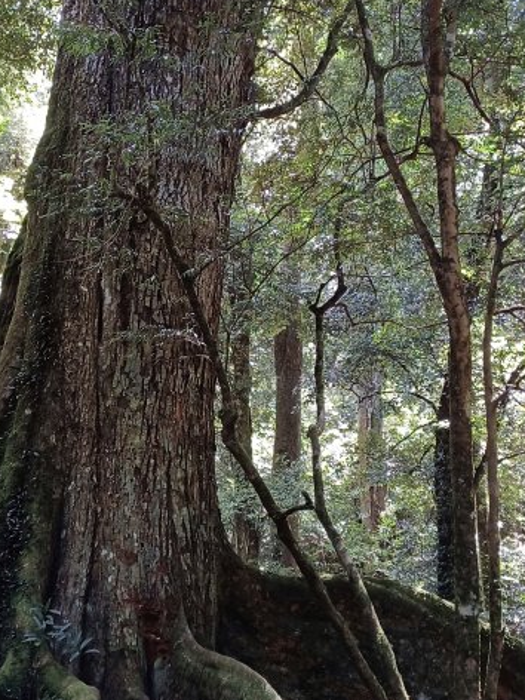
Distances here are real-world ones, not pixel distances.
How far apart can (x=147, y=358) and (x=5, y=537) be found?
1.58 m

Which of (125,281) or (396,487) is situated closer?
(125,281)

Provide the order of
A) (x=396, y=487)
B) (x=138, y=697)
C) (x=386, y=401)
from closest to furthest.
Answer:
(x=138, y=697) < (x=386, y=401) < (x=396, y=487)

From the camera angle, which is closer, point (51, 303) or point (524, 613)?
point (51, 303)

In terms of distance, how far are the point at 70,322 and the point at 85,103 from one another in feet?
6.14

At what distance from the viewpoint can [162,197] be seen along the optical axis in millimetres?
5910

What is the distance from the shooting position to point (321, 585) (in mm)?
5188

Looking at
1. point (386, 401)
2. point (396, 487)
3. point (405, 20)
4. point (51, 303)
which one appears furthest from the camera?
point (396, 487)

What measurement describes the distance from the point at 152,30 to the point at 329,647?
4.31 metres

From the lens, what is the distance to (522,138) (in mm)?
5918

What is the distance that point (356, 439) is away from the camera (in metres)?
16.3

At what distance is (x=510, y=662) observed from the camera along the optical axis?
19.9ft

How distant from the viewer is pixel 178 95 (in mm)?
6232

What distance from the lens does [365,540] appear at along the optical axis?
39.2 feet

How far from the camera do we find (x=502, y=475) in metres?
13.0

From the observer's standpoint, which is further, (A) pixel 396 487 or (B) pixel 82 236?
(A) pixel 396 487

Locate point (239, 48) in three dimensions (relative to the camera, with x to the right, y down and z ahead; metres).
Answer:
(-0.18, -2.20, 6.07)

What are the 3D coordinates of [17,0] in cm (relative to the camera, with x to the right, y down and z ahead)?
(-211, -300, 692)

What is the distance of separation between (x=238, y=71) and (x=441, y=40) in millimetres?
2242

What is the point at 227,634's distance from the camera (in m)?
5.94

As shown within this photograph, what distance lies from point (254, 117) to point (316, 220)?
1.30m

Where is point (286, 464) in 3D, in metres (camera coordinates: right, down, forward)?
(0.31, 1.62, 11.93)

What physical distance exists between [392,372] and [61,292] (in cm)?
445
